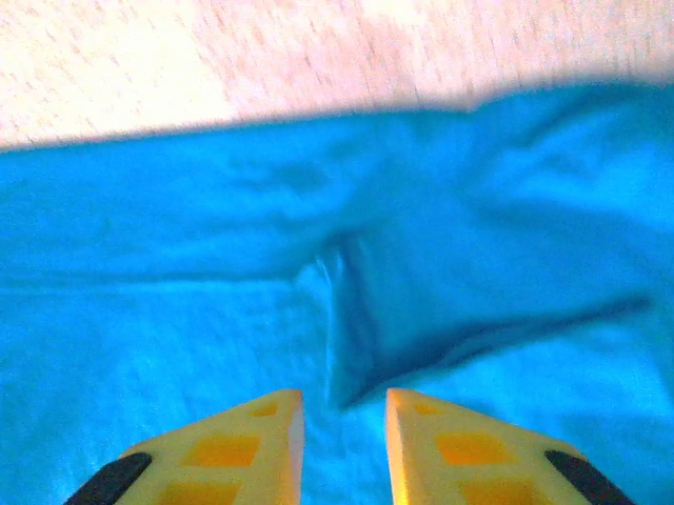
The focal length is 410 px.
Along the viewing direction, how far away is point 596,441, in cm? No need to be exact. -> Point 596,441 sits about 19 cm away.
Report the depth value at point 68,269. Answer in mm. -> It's about 283 mm away.
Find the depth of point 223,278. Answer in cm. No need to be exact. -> 25 cm or so.
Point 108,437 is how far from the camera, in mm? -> It's 266 mm away.
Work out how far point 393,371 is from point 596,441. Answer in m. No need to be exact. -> My estimate is 0.10 m.
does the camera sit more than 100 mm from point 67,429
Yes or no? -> Yes.
